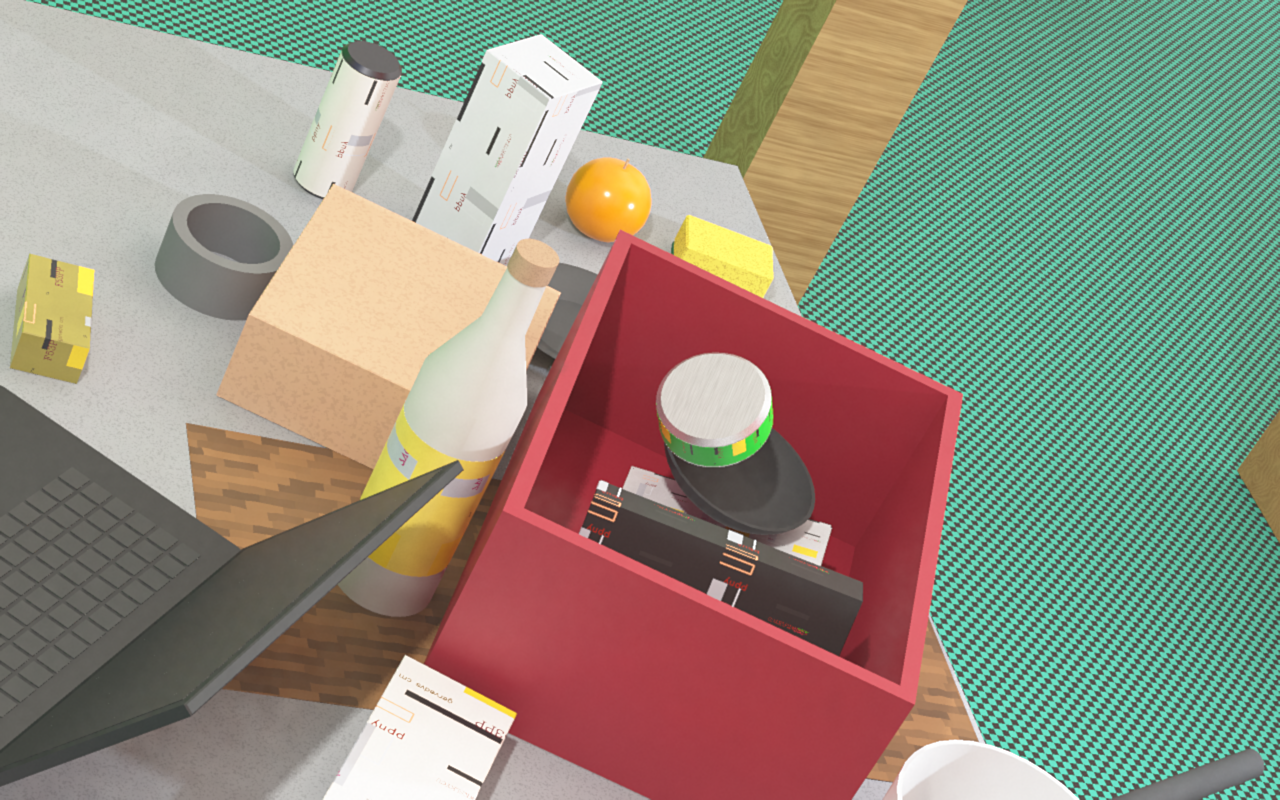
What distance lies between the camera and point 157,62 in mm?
2257

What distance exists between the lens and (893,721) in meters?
1.71

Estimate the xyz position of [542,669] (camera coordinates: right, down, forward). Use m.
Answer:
(-0.066, 0.182, 1.741)

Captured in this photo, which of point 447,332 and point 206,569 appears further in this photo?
point 447,332

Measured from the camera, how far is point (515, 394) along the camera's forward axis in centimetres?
172.7

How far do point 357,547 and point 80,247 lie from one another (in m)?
0.54

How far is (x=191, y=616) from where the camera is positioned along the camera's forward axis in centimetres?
164.8

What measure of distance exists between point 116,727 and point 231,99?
92.8cm

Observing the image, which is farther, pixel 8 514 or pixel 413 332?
pixel 413 332

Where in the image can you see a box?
(507, 147)

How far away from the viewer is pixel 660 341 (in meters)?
2.05

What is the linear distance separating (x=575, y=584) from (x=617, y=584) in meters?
0.03

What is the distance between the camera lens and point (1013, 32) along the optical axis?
185.87 inches

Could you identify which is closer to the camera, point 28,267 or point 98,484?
point 98,484

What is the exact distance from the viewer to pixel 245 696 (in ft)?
5.58

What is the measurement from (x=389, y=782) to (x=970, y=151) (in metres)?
2.79

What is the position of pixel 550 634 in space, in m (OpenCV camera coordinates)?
(-0.060, 0.157, 1.724)

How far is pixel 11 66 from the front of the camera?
2.16 metres
